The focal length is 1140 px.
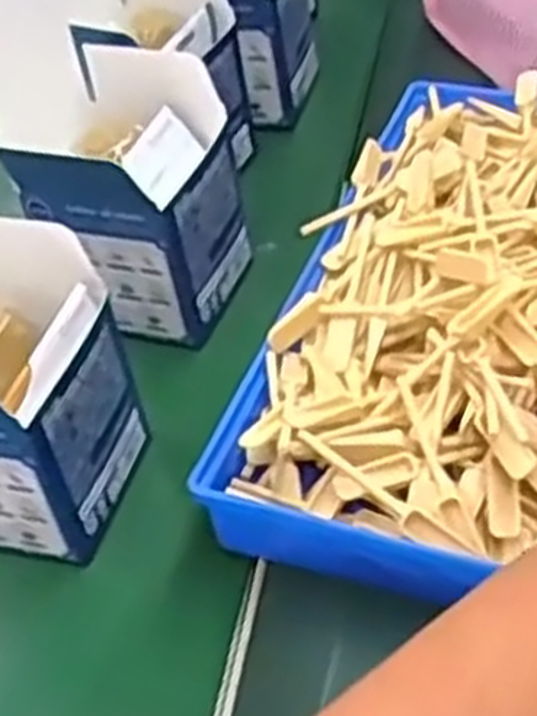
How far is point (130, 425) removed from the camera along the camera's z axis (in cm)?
53.6

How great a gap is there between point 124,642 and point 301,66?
422 mm

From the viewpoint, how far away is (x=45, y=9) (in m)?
0.576

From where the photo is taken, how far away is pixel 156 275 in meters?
0.571

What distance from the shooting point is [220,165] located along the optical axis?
0.581m

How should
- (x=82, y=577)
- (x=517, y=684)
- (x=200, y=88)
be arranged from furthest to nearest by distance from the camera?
(x=200, y=88) → (x=82, y=577) → (x=517, y=684)

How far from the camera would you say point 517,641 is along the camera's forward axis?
0.296 meters

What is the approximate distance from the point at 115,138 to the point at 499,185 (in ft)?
0.657

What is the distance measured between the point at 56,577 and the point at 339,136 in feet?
1.239

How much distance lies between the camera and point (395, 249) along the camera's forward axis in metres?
0.556

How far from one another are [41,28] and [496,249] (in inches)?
9.88

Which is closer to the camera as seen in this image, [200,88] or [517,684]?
[517,684]

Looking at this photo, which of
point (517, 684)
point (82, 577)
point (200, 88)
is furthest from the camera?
point (200, 88)

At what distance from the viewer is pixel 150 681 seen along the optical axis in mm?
486

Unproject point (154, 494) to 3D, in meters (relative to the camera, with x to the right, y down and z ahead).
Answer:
(-0.053, 0.064, 0.547)

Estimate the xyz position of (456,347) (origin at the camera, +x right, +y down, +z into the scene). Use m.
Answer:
(0.080, -0.005, 0.481)

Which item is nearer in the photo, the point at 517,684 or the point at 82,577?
the point at 517,684

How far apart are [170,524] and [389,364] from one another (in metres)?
0.126

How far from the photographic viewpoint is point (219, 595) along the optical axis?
51.4 cm

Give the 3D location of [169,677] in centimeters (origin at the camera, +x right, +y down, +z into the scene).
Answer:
(-4.1, 13.5, 48.8)

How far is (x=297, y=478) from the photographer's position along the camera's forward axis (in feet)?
1.636

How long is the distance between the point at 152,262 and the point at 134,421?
0.081 m

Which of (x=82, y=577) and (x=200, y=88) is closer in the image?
(x=82, y=577)
